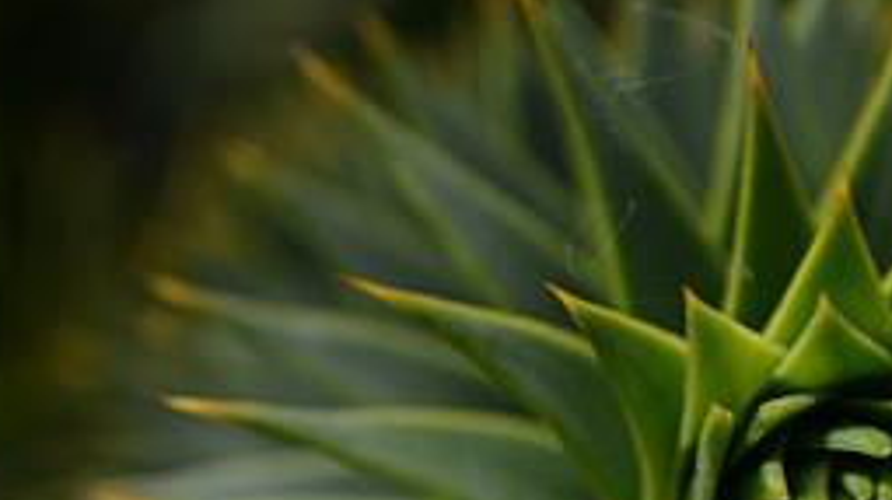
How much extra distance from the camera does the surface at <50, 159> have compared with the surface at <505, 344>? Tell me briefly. 11.5cm more distance.
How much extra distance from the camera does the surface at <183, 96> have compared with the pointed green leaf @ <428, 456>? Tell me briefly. 9.7cm more distance.
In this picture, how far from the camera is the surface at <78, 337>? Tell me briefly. Looks like 45.2cm.
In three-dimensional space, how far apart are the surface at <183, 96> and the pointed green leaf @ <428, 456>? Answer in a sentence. That's roughly 11.0cm.
